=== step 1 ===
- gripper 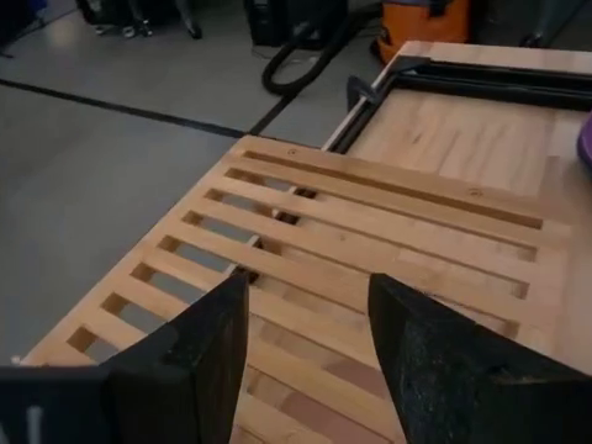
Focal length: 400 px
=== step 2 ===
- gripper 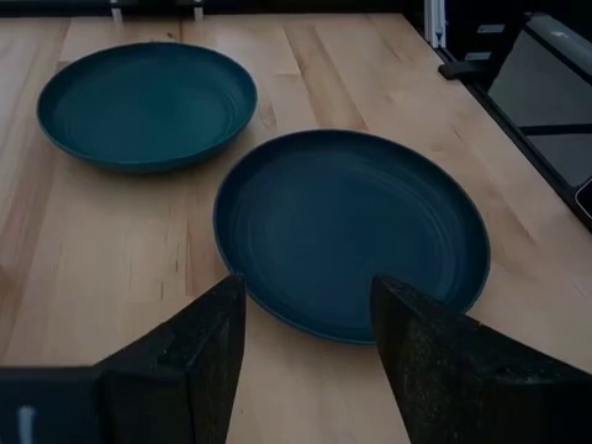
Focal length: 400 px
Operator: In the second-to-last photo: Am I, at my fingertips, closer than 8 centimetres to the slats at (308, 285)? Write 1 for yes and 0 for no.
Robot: 0
